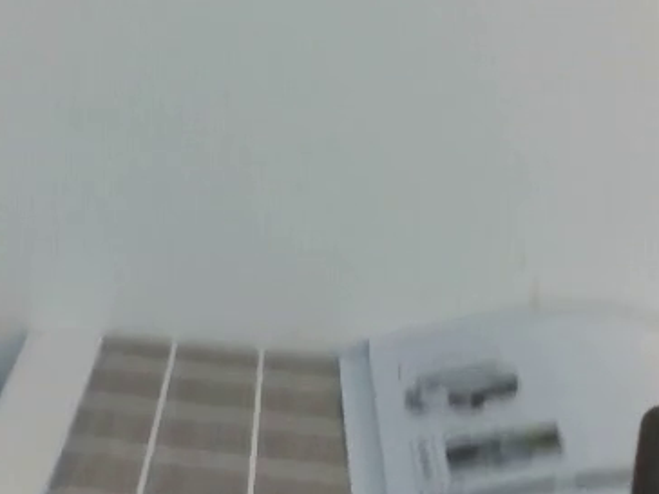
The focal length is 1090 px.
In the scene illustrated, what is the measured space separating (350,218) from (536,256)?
0.103m

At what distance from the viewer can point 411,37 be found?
1.710 ft

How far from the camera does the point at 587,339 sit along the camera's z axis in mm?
611

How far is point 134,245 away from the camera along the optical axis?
1.885ft

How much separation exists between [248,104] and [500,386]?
0.199 meters

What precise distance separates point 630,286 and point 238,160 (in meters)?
0.225

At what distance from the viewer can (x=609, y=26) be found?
1.722 feet

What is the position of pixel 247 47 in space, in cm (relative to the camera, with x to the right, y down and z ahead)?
(-3.9, -9.6, 51.9)

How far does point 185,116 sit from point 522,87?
0.166m

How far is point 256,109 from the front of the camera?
1.761ft

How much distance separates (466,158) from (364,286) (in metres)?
0.091

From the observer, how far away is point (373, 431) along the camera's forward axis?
57.0cm

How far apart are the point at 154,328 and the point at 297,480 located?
5.00 inches

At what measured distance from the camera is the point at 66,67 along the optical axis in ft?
1.708

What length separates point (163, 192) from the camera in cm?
55.9

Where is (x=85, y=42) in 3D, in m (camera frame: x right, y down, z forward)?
(-0.116, -0.098, 0.514)

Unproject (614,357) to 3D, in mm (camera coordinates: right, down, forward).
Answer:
(154, 60, 603)

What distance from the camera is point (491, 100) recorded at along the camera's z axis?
541 mm
